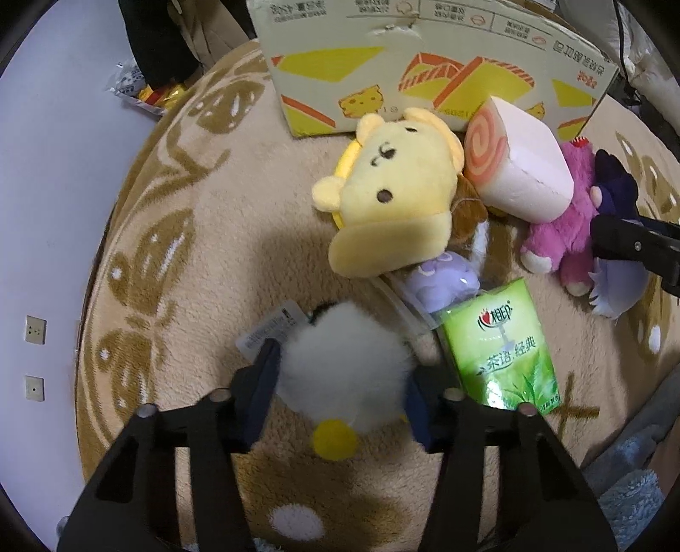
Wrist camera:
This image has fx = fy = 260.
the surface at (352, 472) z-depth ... 11 cm
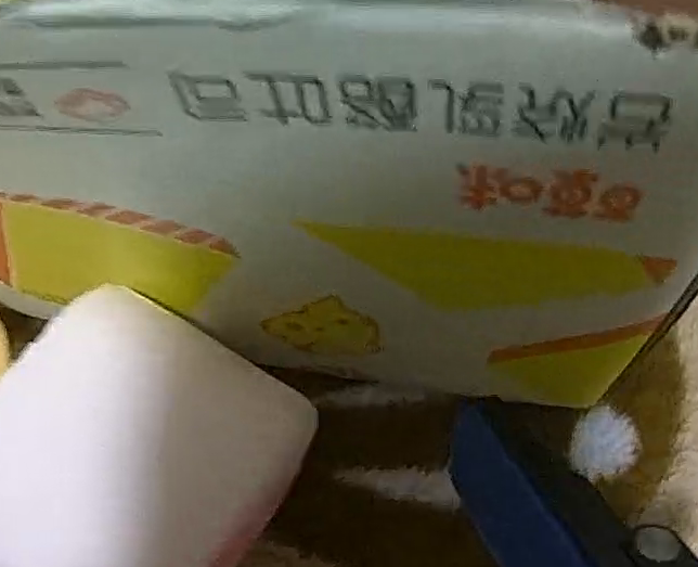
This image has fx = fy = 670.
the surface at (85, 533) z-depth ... 10 cm
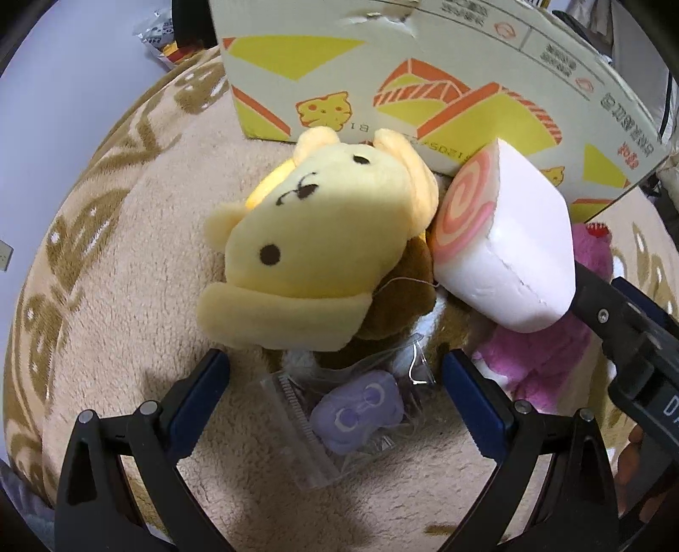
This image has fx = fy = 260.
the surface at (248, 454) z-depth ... 9 cm
